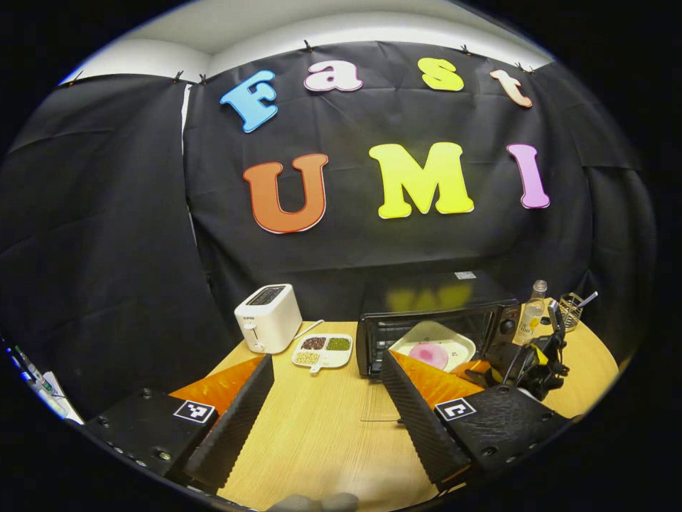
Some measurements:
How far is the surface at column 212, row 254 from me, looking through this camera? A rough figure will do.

Approximately 0.73 m.

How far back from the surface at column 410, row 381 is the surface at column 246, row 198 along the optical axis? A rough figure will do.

Approximately 0.61 m.

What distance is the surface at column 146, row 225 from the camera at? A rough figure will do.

Approximately 0.50 m.

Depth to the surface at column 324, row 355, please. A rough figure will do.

Approximately 0.49 m.

